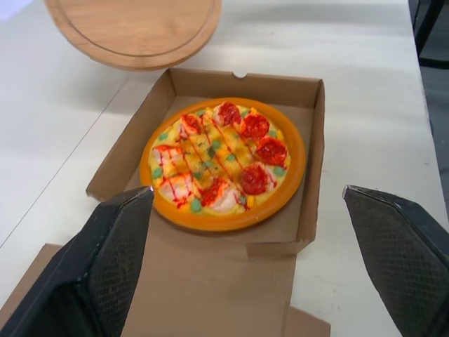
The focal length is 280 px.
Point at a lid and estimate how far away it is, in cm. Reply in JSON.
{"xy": [128, 34], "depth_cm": 30.4}
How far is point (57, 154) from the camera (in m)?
0.339
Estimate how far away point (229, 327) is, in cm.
20.5
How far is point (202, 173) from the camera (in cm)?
27.3
